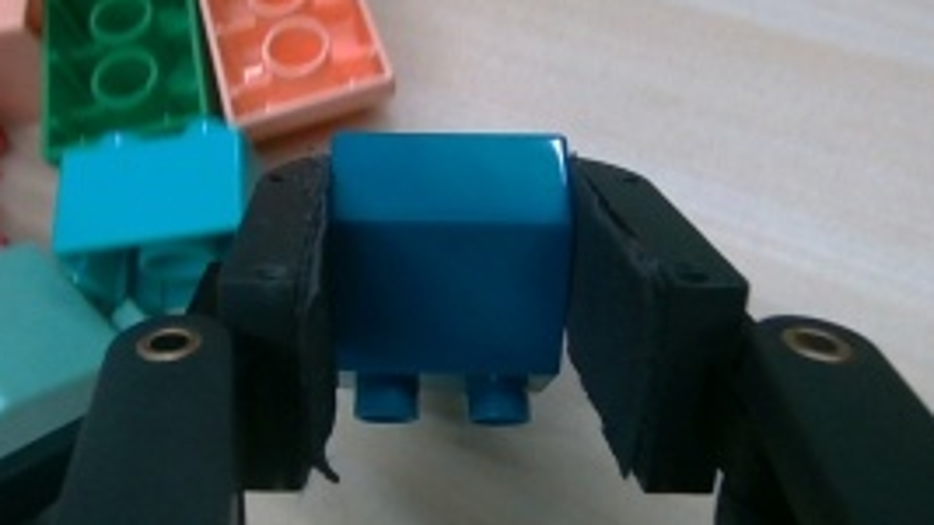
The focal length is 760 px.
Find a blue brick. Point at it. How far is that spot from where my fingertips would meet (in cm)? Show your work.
Where the fingertips would meet: at (440, 212), depth ≈ 11.2 cm
Blue brick: at (446, 274), depth ≈ 9.4 cm
Ahead = object depth - fingertip depth = 9.4 - 11.2 = -1.8 cm
Right of the fingertips ≈ -0.1 cm
Down from the fingertips ≈ 0.7 cm
Distance = sqrt(ahead^2 + right^2 + down^2) = sqrt((-1.8)^2 + (-0.1)^2 + 0.7^2) = 1.9 cm
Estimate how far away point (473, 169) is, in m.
0.097
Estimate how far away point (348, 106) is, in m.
0.144
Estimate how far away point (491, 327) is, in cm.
9.5
